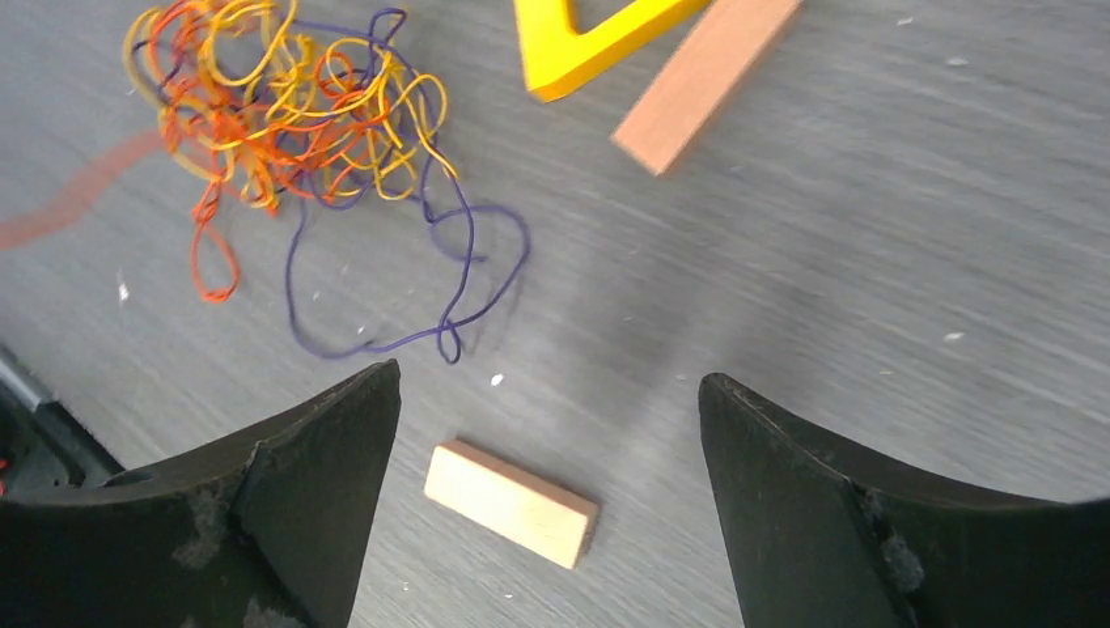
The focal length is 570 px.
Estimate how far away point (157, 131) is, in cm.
34.7
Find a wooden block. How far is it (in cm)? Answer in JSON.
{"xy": [491, 491], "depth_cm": 23.9}
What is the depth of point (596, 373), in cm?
23.6
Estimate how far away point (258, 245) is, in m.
0.313
